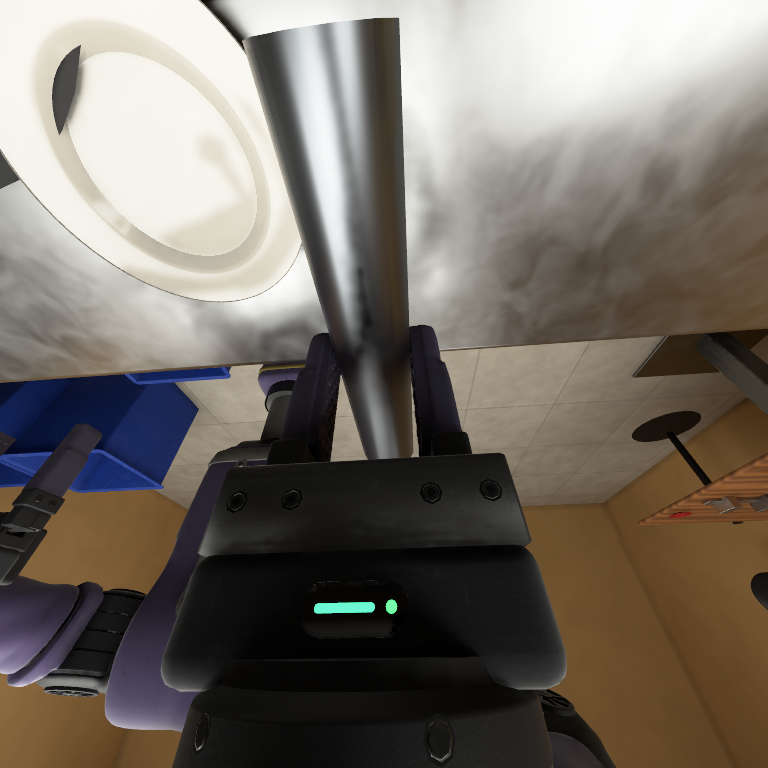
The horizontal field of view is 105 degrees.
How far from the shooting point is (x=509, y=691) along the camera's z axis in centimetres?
4.4

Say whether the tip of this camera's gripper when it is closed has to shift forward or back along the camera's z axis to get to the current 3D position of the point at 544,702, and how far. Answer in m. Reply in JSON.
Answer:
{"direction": "forward", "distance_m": 0.047}

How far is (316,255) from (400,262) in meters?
0.024

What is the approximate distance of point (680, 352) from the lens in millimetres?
1643

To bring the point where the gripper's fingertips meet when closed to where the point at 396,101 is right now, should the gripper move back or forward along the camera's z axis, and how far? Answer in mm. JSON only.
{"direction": "back", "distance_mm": 67}

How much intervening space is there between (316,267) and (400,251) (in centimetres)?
2.5

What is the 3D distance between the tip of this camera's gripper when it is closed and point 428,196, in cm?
22.5

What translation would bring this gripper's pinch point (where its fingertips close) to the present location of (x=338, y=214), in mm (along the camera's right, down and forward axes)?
(-7, -23, -59)

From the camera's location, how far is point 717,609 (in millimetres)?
2275

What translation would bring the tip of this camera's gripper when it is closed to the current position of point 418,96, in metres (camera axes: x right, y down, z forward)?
(0.031, -0.207, 0.098)

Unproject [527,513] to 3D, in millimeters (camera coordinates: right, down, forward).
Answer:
(1734, 1565, 3517)

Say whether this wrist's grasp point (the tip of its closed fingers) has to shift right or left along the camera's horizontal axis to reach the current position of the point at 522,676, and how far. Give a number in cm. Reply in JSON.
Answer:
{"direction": "right", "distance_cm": 2.6}

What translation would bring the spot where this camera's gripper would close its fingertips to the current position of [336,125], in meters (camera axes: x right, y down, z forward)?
(-0.005, -0.034, -0.071)

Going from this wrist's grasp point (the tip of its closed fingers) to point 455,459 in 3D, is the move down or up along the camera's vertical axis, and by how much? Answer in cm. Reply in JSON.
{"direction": "down", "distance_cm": 3.6}

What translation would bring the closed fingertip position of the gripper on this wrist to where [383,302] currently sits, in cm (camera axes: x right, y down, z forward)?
(0.4, -0.7, -3.8)

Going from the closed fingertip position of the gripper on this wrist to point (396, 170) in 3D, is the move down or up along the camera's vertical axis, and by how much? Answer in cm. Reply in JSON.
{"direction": "up", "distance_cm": 3.3}

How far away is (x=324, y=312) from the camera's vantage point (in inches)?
4.01

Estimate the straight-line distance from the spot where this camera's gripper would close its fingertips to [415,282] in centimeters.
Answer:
24.3

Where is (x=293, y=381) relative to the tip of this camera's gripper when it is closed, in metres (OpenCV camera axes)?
(-0.188, 0.013, 0.490)

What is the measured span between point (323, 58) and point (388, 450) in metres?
0.142
